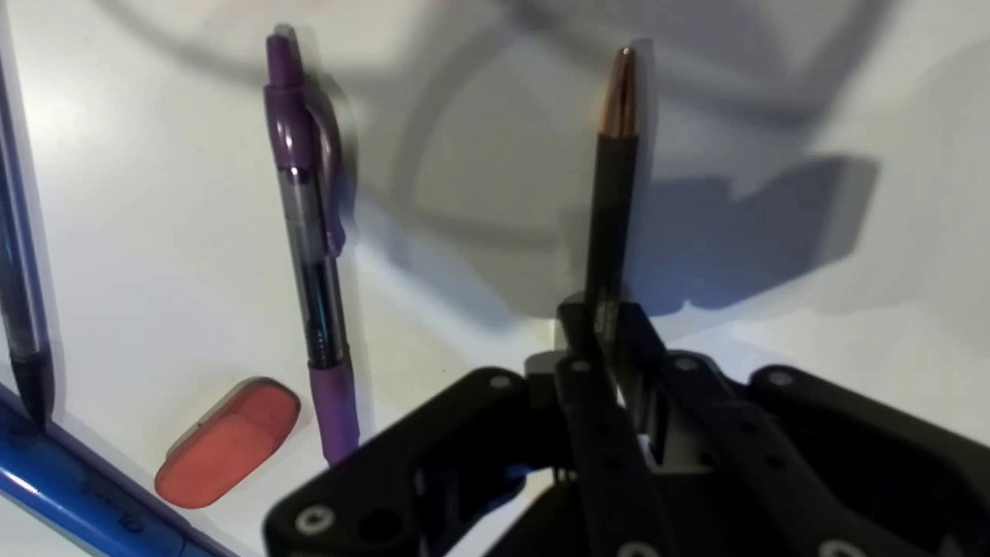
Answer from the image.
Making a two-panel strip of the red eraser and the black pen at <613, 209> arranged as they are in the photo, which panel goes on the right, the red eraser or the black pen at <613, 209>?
The black pen.
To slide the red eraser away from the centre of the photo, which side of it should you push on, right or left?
Right.
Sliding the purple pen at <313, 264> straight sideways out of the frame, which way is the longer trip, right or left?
Right.
